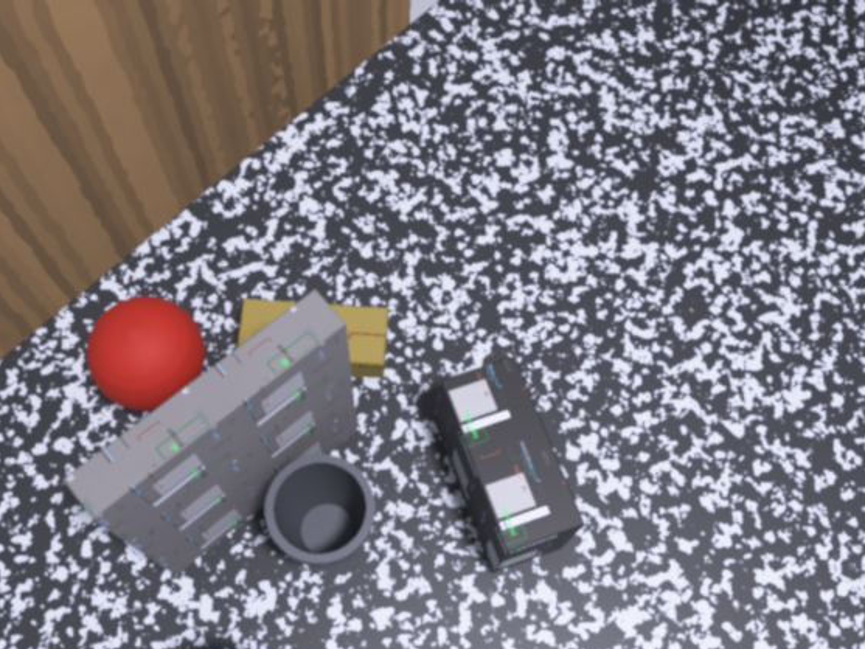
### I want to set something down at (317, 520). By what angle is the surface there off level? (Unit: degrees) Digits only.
0

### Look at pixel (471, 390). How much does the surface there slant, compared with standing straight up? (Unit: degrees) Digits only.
90

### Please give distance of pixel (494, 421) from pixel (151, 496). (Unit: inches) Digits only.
7.1

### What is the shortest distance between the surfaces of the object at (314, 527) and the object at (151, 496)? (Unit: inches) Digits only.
0.3

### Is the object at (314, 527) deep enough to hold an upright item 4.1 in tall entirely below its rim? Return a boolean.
false

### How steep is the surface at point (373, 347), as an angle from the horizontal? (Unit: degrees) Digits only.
0

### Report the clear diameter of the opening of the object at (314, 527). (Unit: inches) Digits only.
1.9

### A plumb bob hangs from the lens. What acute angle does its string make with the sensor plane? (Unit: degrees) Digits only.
68

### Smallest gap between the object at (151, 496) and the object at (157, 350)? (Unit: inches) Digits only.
2.0

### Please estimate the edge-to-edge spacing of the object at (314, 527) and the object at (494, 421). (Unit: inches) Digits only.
2.1

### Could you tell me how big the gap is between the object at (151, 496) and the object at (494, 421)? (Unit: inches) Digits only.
1.8

